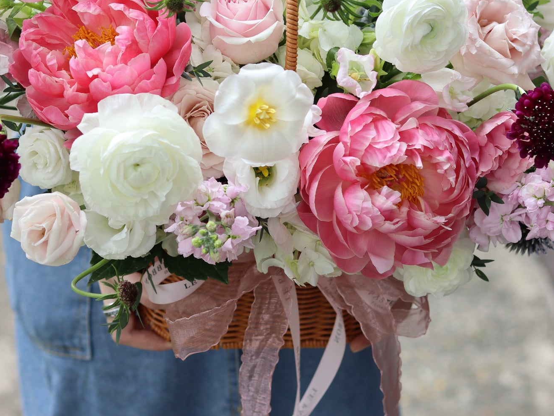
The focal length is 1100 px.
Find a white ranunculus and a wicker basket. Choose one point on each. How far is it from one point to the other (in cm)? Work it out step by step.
White ranunculus: at (136, 159), depth ≈ 75.3 cm
Wicker basket: at (307, 295), depth ≈ 97.8 cm
Gap across the image ≈ 19.0 cm
Depth gap = 97.8 - 75.3 = 22.5 cm
Distance = √(gap across the image² + depth gap²) = √(19.0² + 22.5²) = 29.4 cm
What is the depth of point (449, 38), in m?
0.79
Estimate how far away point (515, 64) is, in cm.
84.4
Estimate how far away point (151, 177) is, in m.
0.76
